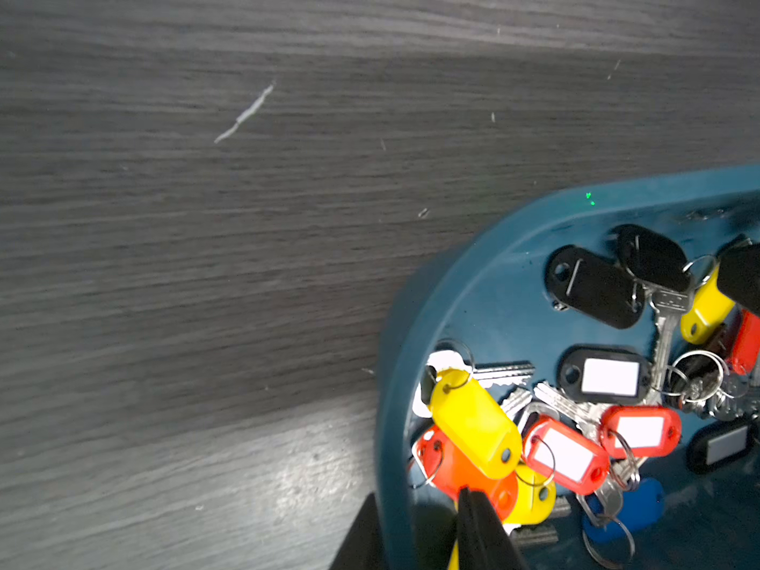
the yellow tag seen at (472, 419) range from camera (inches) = 5
